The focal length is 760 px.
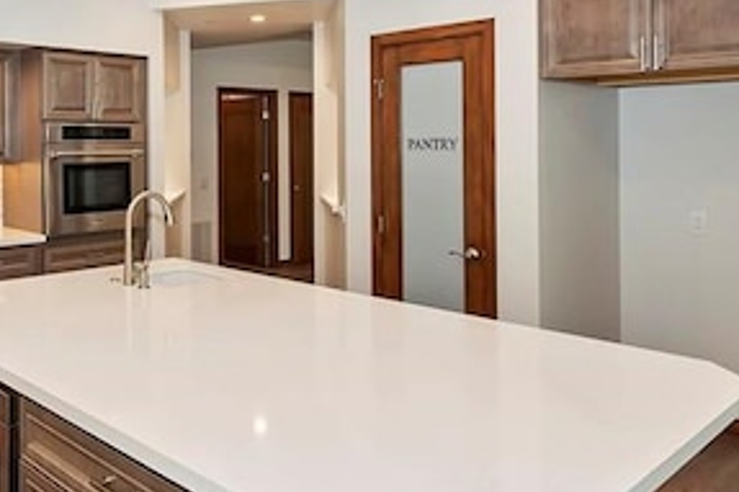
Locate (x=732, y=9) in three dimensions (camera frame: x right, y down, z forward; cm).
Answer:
(141, -97, 330)

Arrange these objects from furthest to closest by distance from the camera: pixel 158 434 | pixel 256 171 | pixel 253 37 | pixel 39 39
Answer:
pixel 256 171 > pixel 253 37 > pixel 39 39 > pixel 158 434

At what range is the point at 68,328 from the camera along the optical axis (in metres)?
2.19

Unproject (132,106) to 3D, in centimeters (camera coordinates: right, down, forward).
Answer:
(-165, -96, 500)

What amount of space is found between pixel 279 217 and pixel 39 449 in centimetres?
704

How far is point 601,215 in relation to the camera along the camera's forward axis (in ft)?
14.5

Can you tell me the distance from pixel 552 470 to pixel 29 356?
126cm

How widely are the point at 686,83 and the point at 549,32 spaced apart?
3.10 ft

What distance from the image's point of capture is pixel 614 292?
15.2 feet

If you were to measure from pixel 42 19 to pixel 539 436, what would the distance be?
4.02 meters

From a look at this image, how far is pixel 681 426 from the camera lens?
1727 mm

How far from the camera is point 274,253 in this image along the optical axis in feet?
29.0

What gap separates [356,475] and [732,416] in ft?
3.00

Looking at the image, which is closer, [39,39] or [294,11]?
[39,39]

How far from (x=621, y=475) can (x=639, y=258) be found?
10.9 feet

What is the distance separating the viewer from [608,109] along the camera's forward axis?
4.44 m

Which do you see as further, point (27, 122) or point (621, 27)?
point (27, 122)

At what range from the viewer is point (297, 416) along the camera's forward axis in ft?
5.35

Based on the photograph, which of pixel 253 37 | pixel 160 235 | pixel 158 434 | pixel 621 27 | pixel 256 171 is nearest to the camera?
pixel 158 434

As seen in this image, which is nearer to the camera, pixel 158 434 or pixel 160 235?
pixel 158 434

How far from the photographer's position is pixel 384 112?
433 centimetres

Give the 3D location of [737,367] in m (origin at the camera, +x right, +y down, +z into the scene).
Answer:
(1.80, 0.57, 4.47)

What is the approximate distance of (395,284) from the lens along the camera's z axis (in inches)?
173
